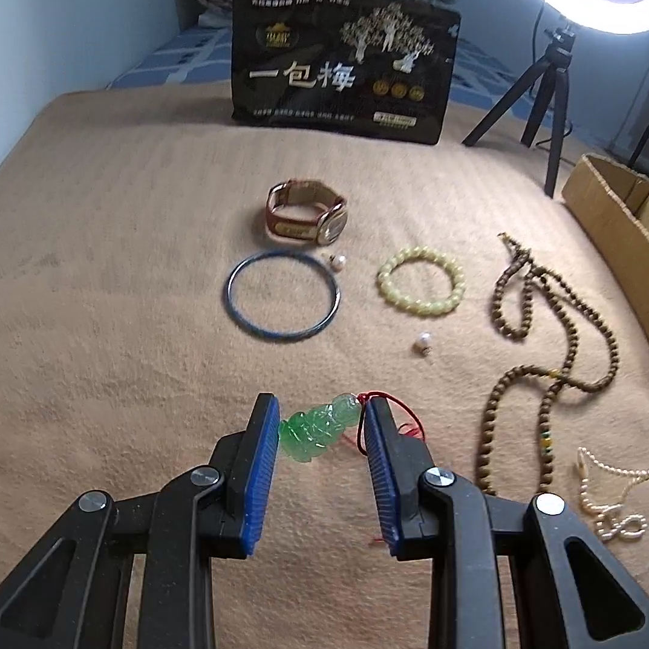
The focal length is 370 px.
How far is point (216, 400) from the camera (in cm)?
18.3
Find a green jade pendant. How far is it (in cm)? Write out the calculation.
Pixel: (312, 430)
Edges: (311, 409), (331, 445)
Apparent size = sqrt((331 - 311)^2 + (445 - 409)^2) = 41 px
Actual size ≈ 1.5 cm
Depth = focal length * actual size / apparent size = 370 * 1.5 / 41 = 13.5 cm
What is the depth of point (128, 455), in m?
0.16
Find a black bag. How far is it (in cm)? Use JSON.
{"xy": [352, 61], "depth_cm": 32.7}
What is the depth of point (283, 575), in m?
0.14
